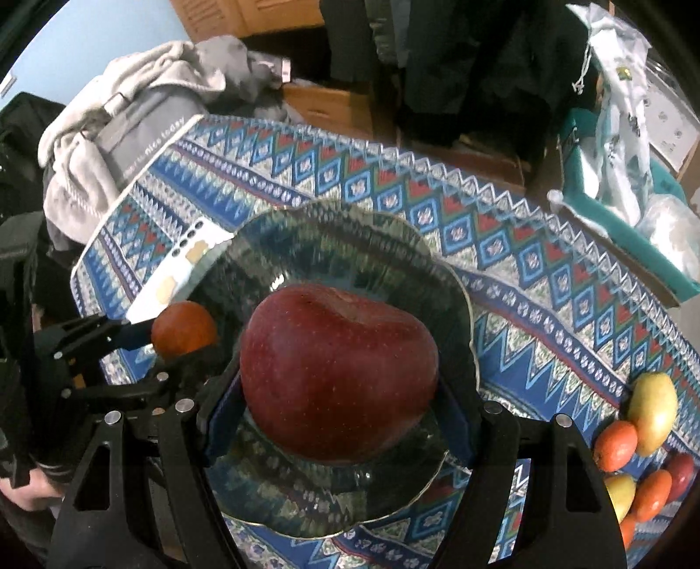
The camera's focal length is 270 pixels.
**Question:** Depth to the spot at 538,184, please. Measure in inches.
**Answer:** 15.2 in.

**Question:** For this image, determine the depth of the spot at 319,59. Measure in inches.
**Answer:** 24.8 in.

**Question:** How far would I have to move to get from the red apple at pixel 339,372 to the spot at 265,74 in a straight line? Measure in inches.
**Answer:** 31.6 in.

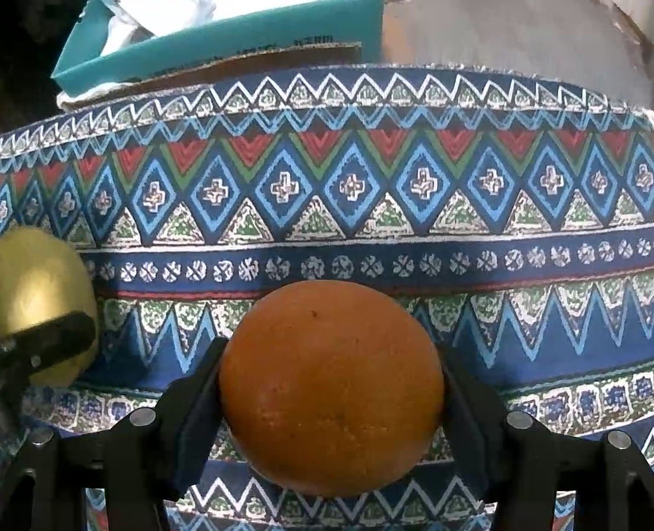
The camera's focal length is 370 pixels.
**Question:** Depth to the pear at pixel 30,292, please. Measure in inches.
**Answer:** 4.6 in.

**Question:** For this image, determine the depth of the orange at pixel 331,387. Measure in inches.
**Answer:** 3.1 in.

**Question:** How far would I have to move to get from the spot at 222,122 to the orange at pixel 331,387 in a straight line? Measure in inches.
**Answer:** 6.1 in.

